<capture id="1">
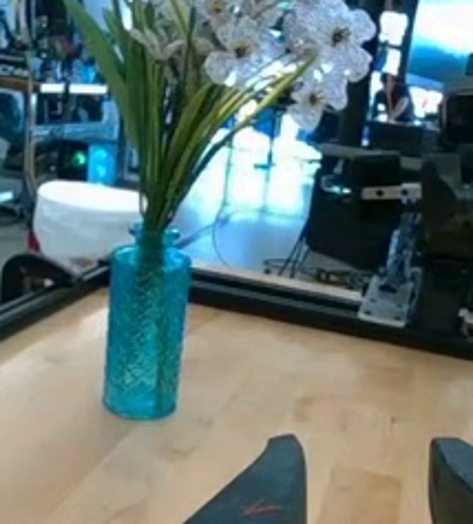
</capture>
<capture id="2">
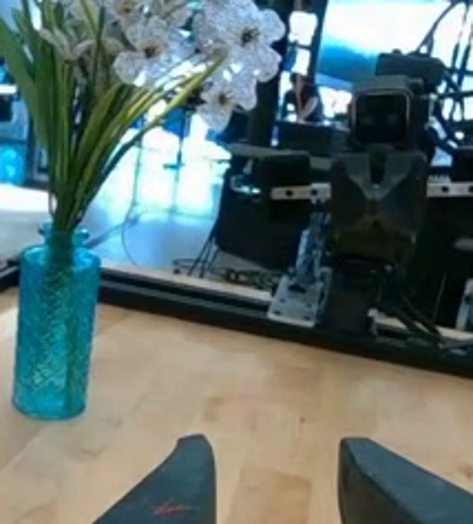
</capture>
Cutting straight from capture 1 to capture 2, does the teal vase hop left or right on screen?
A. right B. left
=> B
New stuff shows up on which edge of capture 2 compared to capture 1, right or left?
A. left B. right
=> B
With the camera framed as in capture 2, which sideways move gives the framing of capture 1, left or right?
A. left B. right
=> A
